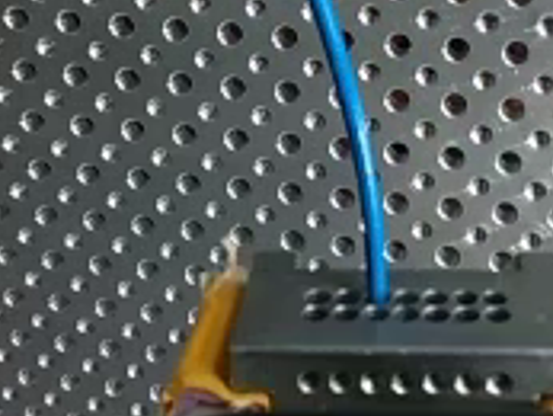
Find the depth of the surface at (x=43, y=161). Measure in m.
About 0.389 metres.
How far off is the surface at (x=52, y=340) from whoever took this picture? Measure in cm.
Estimated at 42.6 centimetres.
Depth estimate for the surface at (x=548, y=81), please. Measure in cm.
The camera is 31.8 centimetres from the surface at (x=548, y=81).
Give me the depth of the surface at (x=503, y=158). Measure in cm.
Its depth is about 33.5 centimetres.
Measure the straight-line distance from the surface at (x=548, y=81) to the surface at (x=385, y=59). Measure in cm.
5.6 centimetres
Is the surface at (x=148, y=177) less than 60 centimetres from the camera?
Yes.
